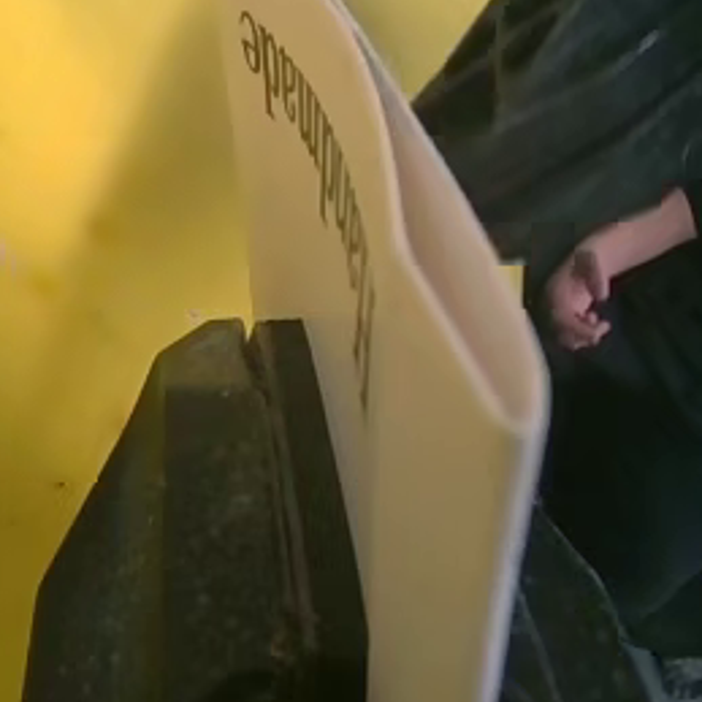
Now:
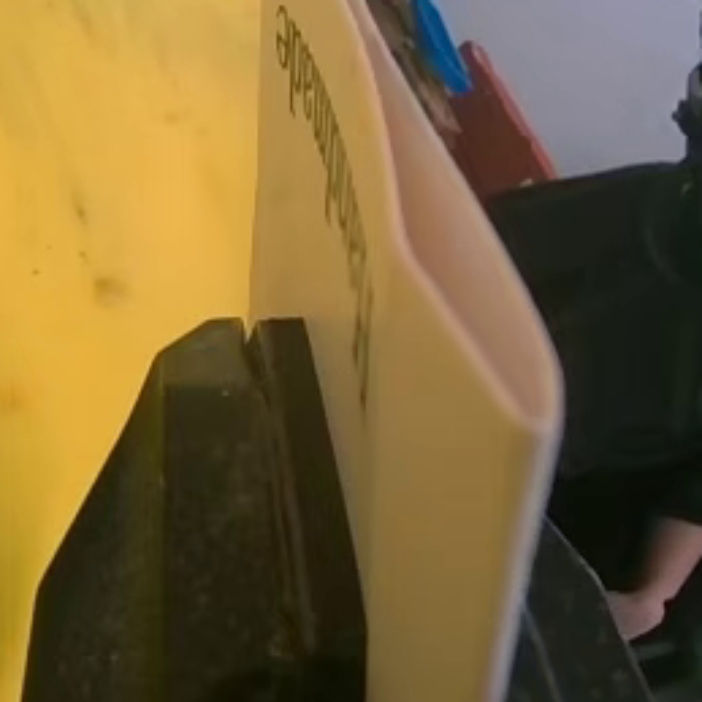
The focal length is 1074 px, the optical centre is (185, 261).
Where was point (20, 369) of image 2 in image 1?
hidden
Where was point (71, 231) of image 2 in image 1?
hidden
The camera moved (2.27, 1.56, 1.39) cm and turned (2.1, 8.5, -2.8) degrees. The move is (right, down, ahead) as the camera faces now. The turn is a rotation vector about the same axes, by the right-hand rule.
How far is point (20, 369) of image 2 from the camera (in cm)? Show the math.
Same point in image 1: hidden, so can't triangulate
Depth: about 17.7 cm
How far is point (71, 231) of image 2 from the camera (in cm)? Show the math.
Same point in image 1: hidden, so can't triangulate
Depth: about 20.9 cm
